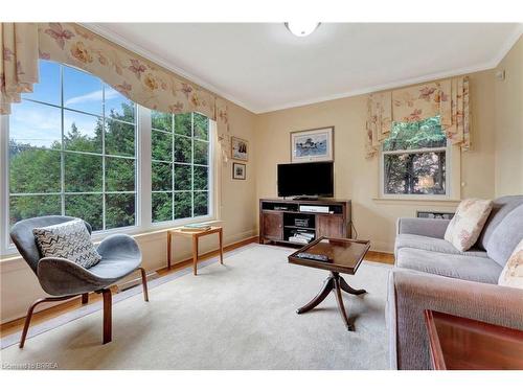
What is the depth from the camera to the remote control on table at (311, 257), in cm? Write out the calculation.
Opposite edges: (297, 254), (329, 259)
Actual span across the view ≈ 23.9 cm
Span in the image = √((329 − 297)² + (259 − 254)²) = 32 px
Focal length ≈ 230 px
Depth = focal length × actual span ÷ span in the image = 230 × 23.9 ÷ 32 = 171.8 cm
